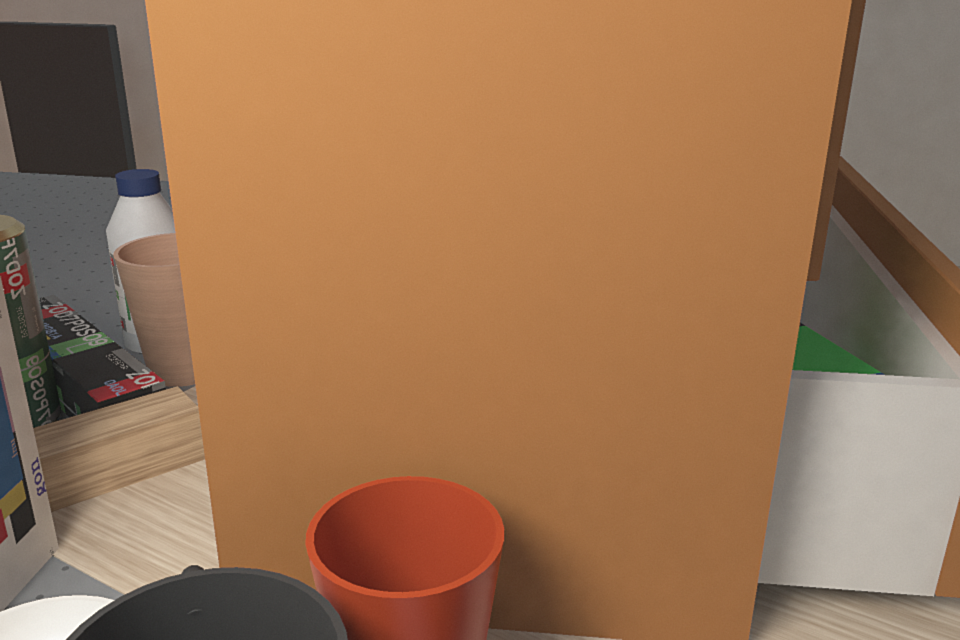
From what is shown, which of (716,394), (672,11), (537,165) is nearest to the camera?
(672,11)

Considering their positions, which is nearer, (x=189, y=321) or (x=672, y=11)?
(x=672, y=11)

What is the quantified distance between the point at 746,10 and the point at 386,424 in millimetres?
212

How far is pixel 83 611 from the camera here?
1.340 ft

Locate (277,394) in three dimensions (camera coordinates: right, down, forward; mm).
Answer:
(-86, 32, 390)

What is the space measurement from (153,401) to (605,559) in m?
0.298

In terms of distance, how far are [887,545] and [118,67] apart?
8.248ft

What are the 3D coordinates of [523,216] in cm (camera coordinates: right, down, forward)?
(1.6, -3.9, 34.6)

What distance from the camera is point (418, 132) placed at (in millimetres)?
338

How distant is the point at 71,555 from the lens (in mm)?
474

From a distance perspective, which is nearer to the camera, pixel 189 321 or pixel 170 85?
pixel 170 85

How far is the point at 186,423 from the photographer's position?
54.2 centimetres

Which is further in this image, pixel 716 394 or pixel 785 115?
pixel 716 394

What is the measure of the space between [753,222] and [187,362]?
0.432 m

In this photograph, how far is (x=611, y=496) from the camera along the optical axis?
0.392 m

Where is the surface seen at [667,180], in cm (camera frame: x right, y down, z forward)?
(6.8, -5.1, 33.5)

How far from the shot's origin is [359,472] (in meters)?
0.401

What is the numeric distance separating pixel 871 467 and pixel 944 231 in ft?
11.349

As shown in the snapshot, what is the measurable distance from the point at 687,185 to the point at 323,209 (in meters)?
0.137

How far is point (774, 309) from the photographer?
1.149ft

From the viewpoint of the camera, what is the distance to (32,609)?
0.404 metres

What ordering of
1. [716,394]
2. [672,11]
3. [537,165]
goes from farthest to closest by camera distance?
[716,394]
[537,165]
[672,11]

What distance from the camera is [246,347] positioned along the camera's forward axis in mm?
382
